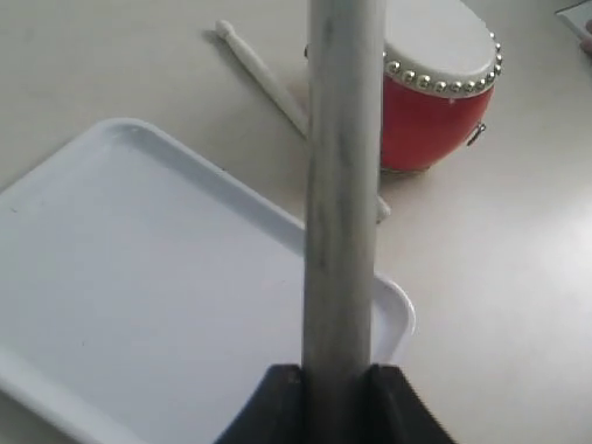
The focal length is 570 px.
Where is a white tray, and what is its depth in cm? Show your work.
Position in the image: (132, 281)
Edge pixels: (46, 418), (214, 166)
Size in the image = √((214 - 46)² + (418 - 166)²) = 303 px
Actual size ≈ 19.4 cm
Depth = focal length × actual size / size in the image = 570 × 19.4 / 303 = 36.5 cm
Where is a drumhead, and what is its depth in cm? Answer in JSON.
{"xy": [441, 49], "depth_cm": 39.7}
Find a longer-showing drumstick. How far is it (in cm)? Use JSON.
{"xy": [241, 49], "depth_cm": 48.6}
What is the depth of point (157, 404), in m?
0.324
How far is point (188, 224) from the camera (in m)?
0.390
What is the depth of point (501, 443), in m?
0.377
